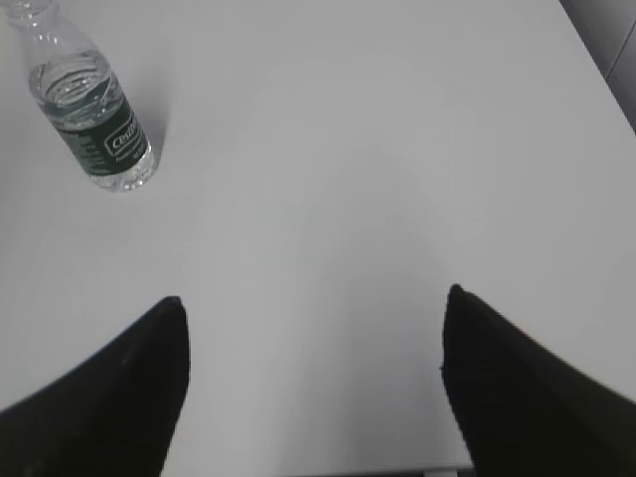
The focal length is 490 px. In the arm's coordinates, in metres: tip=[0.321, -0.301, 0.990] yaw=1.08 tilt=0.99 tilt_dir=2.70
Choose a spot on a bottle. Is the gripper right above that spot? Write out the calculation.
Bottle: at (90, 110)
Where the gripper would land: (335, 446)
Error right in the image ≈ -0.172 m
Error up in the image ≈ 0.221 m
Image right, in the arm's axes = (cos(yaw), sin(yaw)) = (cos(1.08), sin(1.08)) = (0.471, 0.882)
Image up, in the arm's axes = (-sin(yaw), cos(yaw)) = (-0.882, 0.471)
Move = error right × image right + error up × image up = -0.172 × (0.471, 0.882) + 0.221 × (-0.882, 0.471) = (-0.276, -0.048) m
New position = tip + move = (0.321, -0.301) + (-0.276, -0.048) = (0.045, -0.349) m
Length of the move = √((-0.276)² + (-0.048)²) = 0.280 m
Lined up (within 0.02 m)? 0.280 ≥ 0.02, so no
